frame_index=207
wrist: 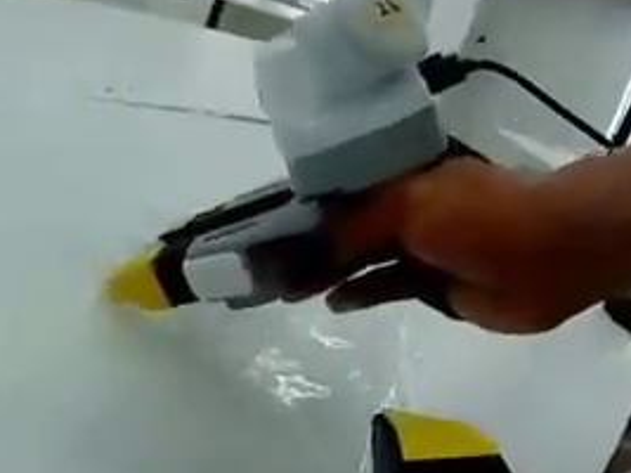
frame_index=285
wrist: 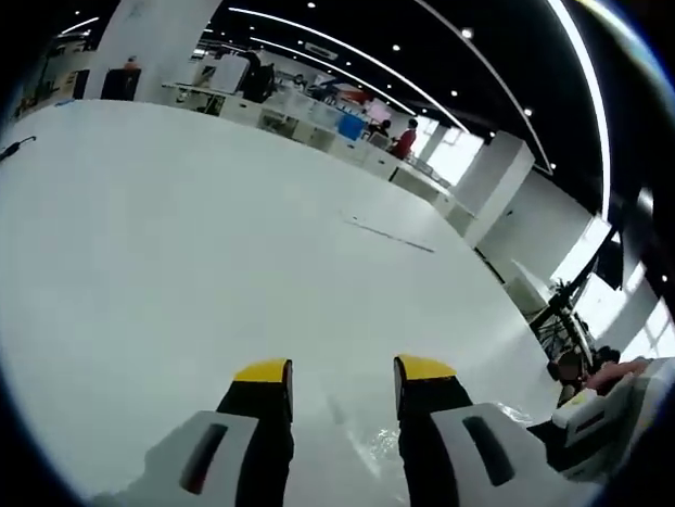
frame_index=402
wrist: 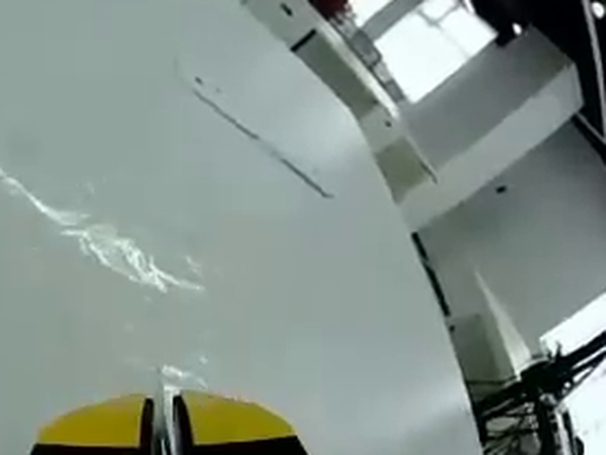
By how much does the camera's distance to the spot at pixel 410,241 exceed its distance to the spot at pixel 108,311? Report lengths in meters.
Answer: 0.85 m
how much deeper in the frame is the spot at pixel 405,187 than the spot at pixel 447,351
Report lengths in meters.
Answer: 3.63 m
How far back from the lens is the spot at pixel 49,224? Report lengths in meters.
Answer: 0.23 m
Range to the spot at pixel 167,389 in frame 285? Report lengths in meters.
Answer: 0.12 m
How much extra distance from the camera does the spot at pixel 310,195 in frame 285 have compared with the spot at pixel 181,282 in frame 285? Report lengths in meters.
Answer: 0.32 m
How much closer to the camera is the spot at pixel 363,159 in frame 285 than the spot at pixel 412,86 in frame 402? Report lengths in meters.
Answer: 3.03 m
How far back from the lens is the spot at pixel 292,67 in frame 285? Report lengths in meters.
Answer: 4.39 m
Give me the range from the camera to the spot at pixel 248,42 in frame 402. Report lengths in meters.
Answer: 0.83 m
